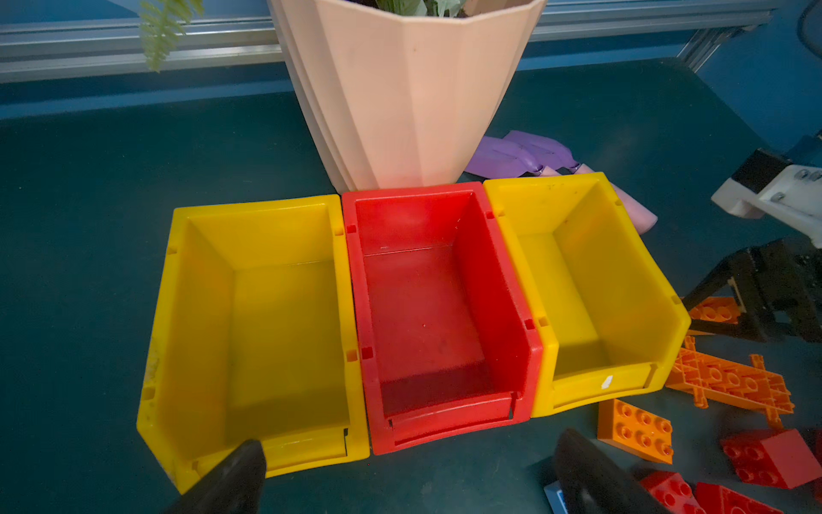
### In standard image coordinates, is the x value of the yellow bin near (252, 368) greater than half the image width? Format: JSON
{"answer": "no"}

### Which would more easily pass through a narrow gap, the small orange six-stud plastic brick near (635, 431) or the red bin near (449, 339)? Format: JSON
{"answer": "the small orange six-stud plastic brick"}

### If you faced the camera, which of your ears, left or right, would be nearer to the yellow bin near (252, 368)? Format: JSON
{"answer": "right"}

### Answer true or false: the small orange six-stud plastic brick near (635, 431) would be the shorter one if set beside the red bin near (449, 339). Format: JSON
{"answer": "true"}

